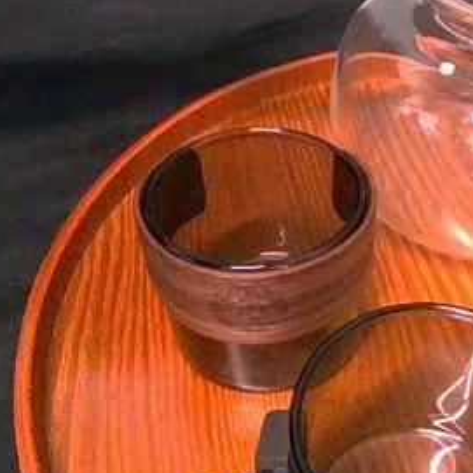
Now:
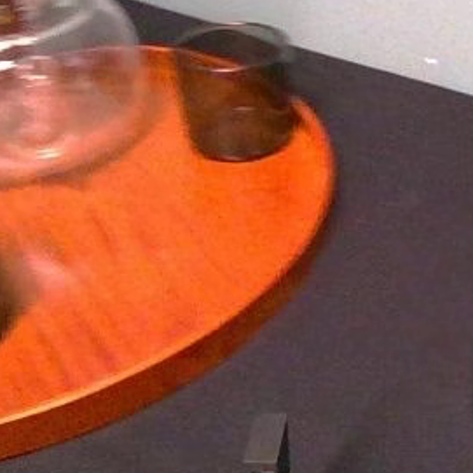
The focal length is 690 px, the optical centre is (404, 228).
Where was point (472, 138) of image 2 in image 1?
out of view
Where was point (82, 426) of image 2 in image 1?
out of view
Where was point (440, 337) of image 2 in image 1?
out of view
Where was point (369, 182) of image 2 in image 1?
out of view
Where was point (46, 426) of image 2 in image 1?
out of view
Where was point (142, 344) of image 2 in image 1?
out of view
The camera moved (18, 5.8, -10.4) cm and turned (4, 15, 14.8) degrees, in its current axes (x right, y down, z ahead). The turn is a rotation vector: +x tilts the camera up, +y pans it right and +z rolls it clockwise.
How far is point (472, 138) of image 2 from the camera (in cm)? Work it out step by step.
In image 1: out of view, so can't triangulate
Depth ≈ 43.4 cm
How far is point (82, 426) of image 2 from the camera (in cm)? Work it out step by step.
In image 1: out of view, so can't triangulate
Depth ≈ 25.2 cm
